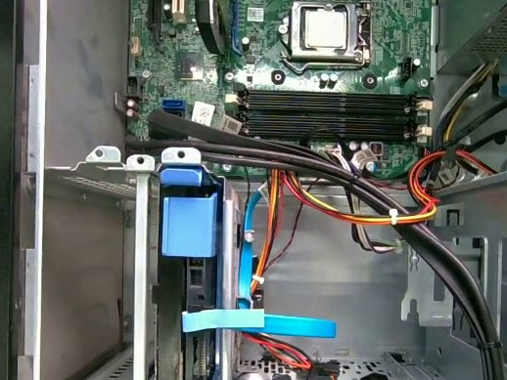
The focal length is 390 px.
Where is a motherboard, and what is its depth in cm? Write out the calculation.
Pixel: (287, 70)
Endpoints: (127, 89), (429, 89)
Size in pixels = 429 - 127 = 302 px
True size: about 24.1 cm
Distance from the camera = focal length * true size / size in pixels = 390 * 24.1 / 302 = 31.1 cm
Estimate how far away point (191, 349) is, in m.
0.174
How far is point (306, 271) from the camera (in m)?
0.328
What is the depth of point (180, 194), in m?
0.171
